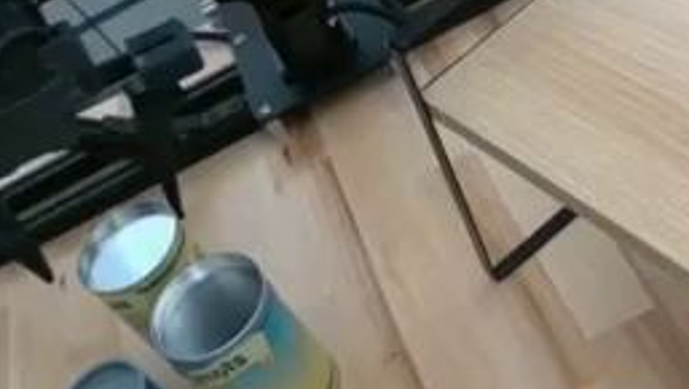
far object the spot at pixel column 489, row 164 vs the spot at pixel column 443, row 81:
The spot at pixel column 489, row 164.
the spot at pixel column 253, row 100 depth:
0.686 m.
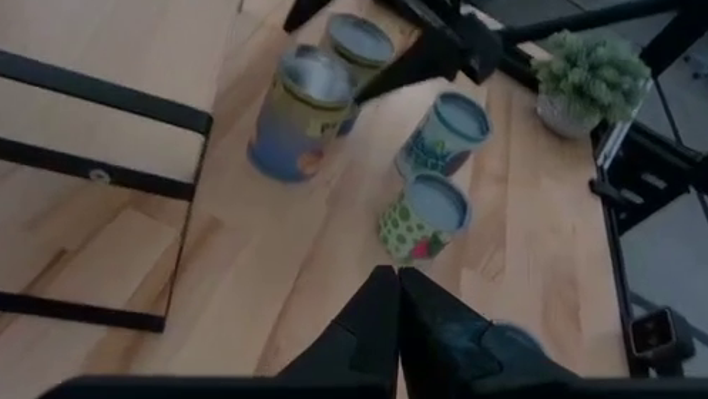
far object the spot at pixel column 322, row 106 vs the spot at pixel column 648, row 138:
The spot at pixel column 648, row 138.
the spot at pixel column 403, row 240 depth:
0.393 m.
